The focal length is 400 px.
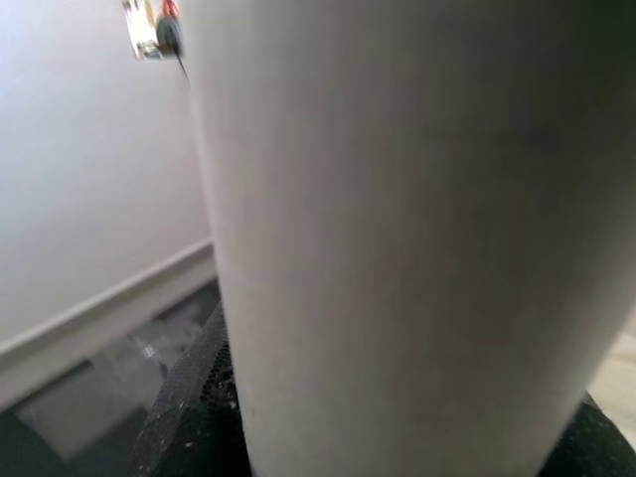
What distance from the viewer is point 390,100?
40 mm

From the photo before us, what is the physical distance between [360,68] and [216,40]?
1.6cm

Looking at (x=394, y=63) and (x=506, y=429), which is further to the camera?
(x=506, y=429)

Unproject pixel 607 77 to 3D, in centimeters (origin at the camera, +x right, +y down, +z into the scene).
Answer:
(2.9, -1.7, 4.2)

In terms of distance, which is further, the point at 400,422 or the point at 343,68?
the point at 400,422

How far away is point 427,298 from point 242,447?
0.138ft

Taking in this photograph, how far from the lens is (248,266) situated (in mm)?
49

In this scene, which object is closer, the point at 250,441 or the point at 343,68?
the point at 343,68

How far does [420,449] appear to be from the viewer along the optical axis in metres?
0.065

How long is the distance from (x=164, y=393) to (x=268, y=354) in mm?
24

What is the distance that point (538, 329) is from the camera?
1.94 inches

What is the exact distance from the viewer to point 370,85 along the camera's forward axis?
0.040 metres

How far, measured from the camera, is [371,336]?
0.152 feet

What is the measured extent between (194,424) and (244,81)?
5.0cm

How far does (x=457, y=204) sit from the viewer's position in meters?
0.041

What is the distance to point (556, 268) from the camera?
45 millimetres

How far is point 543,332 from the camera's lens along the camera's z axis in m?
0.050

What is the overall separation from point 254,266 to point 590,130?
0.040 metres

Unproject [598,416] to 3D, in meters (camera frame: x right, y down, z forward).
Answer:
(0.046, 0.030, 0.068)

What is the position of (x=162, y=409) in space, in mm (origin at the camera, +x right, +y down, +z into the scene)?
(-25, 27, 63)
